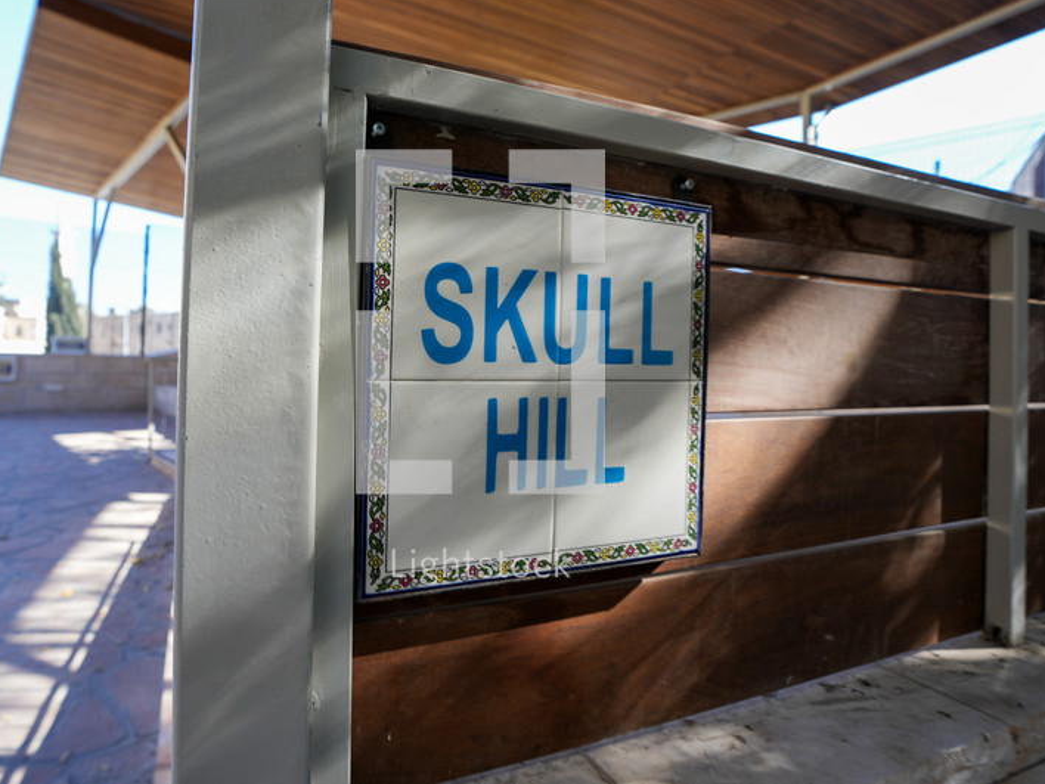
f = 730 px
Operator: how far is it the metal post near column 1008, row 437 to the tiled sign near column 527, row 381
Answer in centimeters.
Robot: 81.4 cm
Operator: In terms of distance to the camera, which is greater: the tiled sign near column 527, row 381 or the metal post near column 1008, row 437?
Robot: the metal post
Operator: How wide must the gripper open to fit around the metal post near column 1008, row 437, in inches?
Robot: 2.3 in
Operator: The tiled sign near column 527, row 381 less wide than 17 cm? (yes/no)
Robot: no
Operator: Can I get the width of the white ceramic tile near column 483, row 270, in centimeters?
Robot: 17.8 cm
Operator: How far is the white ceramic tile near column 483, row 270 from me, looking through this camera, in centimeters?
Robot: 72.4 cm
